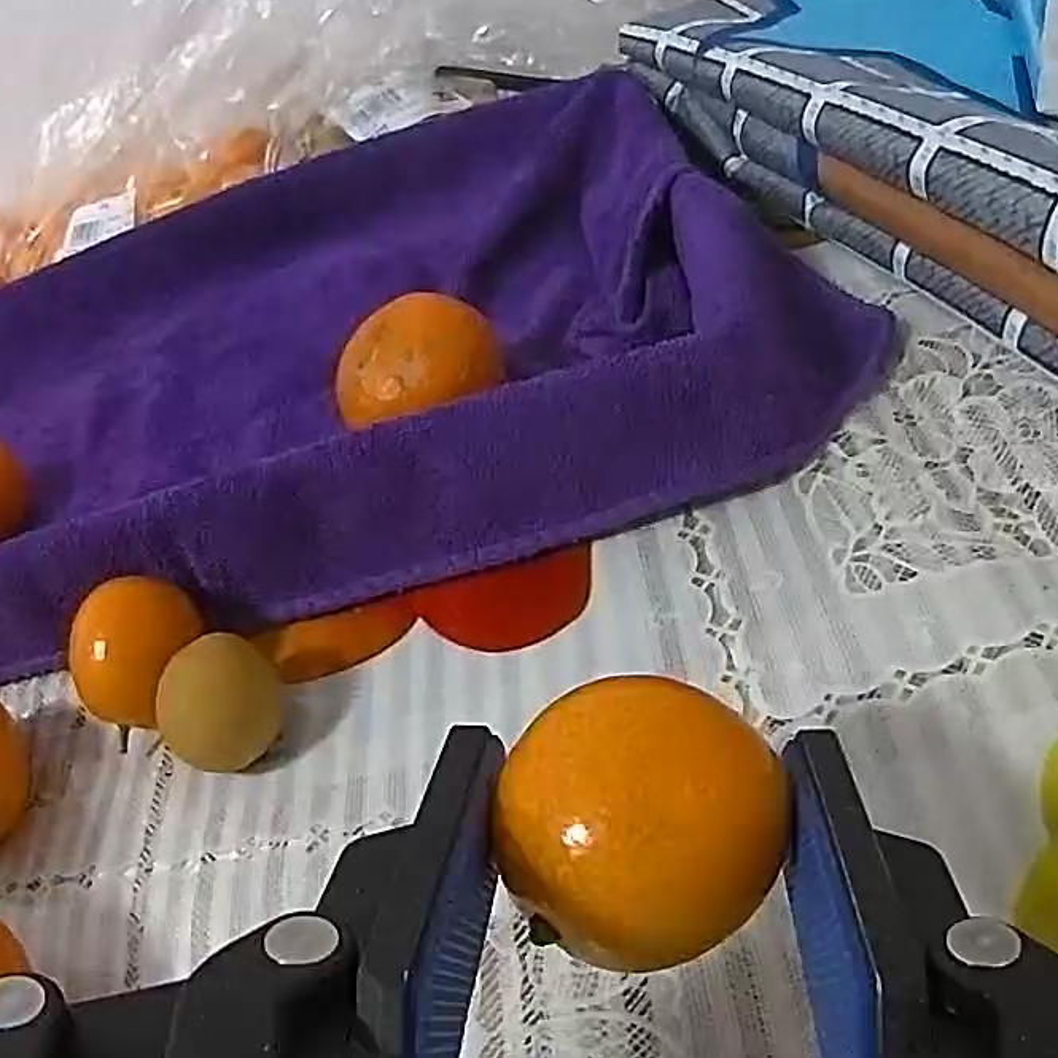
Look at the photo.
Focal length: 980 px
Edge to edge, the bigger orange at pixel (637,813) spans 3 cm.
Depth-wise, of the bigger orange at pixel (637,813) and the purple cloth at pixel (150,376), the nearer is the bigger orange.
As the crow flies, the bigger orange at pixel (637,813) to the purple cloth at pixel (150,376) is 29 cm.
